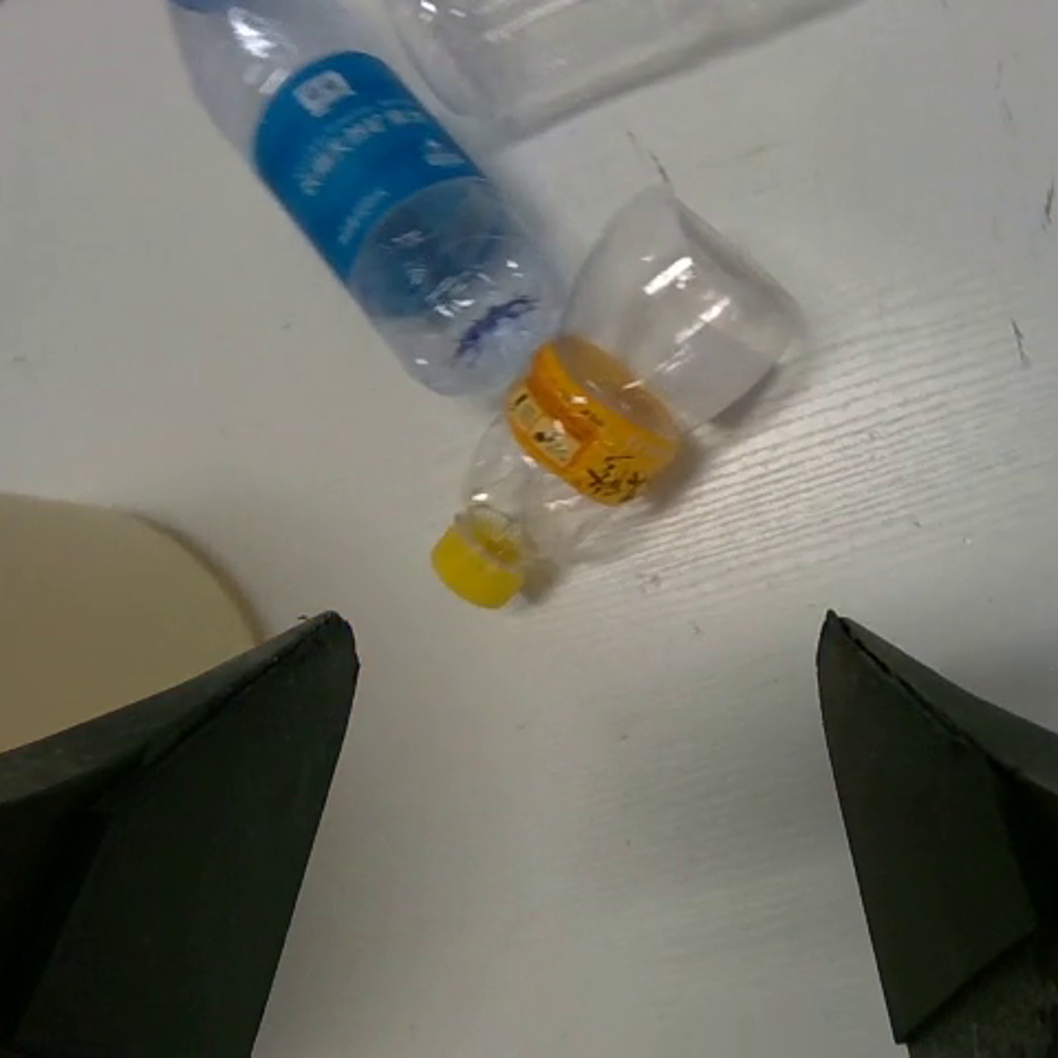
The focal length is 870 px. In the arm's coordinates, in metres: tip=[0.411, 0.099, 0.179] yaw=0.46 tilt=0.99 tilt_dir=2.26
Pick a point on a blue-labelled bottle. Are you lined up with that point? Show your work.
Blue-labelled bottle: at (384, 192)
Going straight down, the gripper lands at: (758, 616)
Gap right in the image ≈ -0.106 m
Gap up in the image ≈ 0.136 m
Image right, in the arm's axes = (cos(yaw), sin(yaw)) = (cos(0.46), sin(0.46)) = (0.896, 0.444)
Image up, in the arm's axes = (-sin(yaw), cos(yaw)) = (-0.444, 0.896)
Move = gap right × image right + gap up × image up = -0.106 × (0.896, 0.444) + 0.136 × (-0.444, 0.896) = (-0.155, 0.075) m
Target = tip + move = (0.411, 0.099) + (-0.155, 0.075) = (0.256, 0.174) m
Distance to move = √((-0.155)² + 0.075²) = 0.172 m
Lined up (within 0.02 m)? 0.172 ≥ 0.02, so no
